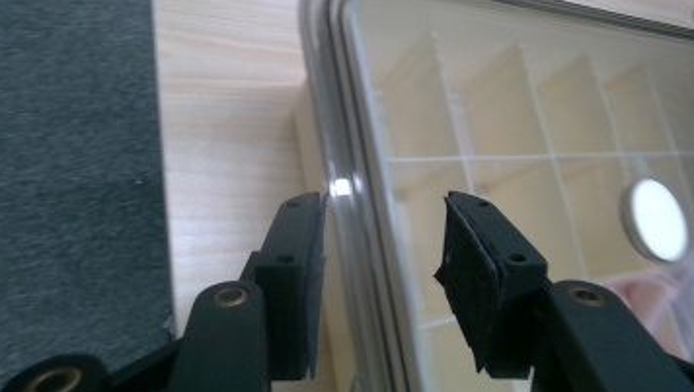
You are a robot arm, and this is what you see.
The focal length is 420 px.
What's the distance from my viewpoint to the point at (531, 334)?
Somewhere near 7.5 centimetres.
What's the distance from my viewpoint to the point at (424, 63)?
Somewhere near 19.8 centimetres.
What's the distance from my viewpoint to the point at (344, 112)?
Somewhere near 13.2 centimetres.
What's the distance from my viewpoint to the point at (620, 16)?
Somewhere near 22.3 centimetres.
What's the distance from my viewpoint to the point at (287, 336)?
Somewhere near 7.6 centimetres.
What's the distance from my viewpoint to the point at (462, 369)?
Somewhere near 19.7 centimetres.
